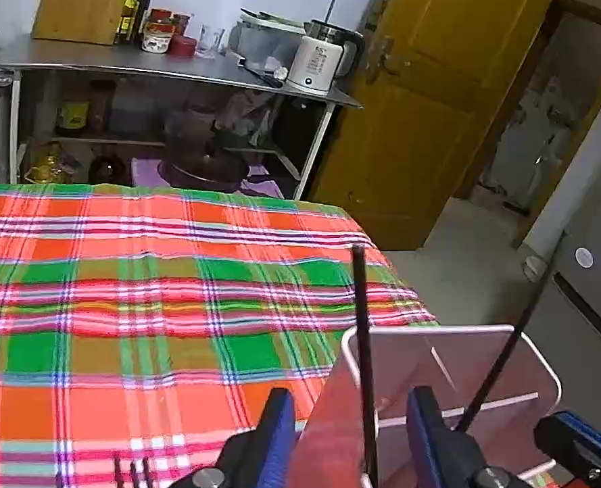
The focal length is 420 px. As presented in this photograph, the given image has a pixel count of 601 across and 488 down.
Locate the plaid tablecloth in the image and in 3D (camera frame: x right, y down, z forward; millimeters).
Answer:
(17,341), at (-231, 69, 272)

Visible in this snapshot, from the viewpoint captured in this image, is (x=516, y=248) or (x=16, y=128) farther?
(x=516, y=248)

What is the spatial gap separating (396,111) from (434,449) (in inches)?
64.08

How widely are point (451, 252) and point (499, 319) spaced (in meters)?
0.571

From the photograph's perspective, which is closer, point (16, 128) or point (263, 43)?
point (16, 128)

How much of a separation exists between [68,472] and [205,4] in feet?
5.074

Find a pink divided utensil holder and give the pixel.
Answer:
(484, 359)

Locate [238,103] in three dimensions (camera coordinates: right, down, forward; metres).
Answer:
(-0.235, -0.520, 1.465)

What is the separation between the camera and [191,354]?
1.079ft

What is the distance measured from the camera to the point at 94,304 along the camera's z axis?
0.333 metres

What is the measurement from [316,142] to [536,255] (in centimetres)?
209.2

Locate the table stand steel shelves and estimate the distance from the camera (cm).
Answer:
[179, 64], 117.1 cm

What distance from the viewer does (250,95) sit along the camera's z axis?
1.456m

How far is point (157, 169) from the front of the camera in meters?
1.400

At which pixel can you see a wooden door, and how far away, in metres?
[456, 64], 1.534 metres

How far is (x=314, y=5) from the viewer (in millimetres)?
1511

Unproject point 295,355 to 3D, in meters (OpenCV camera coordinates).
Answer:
(-0.005, 0.100, 0.367)

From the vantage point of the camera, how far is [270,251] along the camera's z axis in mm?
504

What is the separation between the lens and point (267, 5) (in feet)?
4.725

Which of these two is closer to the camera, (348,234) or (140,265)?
(140,265)

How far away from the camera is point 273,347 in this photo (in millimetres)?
367
